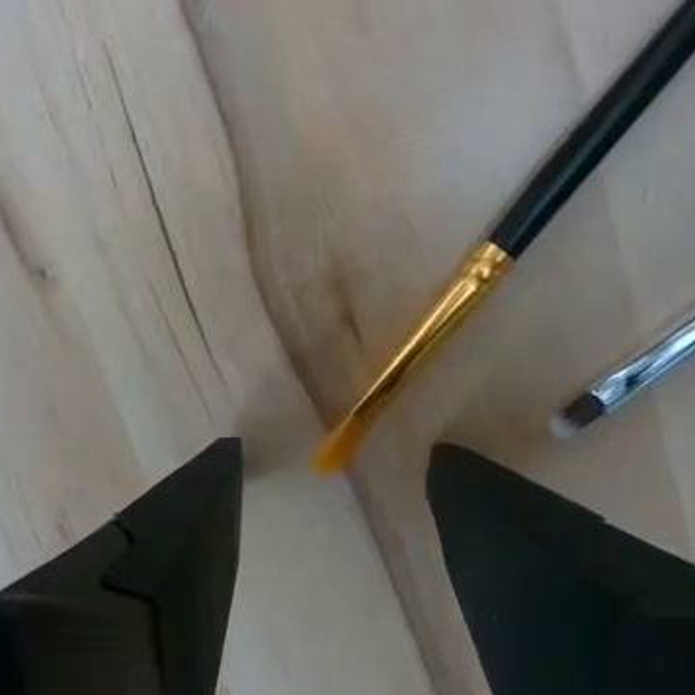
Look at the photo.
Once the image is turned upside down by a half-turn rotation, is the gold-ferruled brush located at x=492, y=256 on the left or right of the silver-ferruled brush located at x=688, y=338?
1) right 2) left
1
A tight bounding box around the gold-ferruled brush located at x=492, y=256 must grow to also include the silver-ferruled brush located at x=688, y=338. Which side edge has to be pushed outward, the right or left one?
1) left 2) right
2
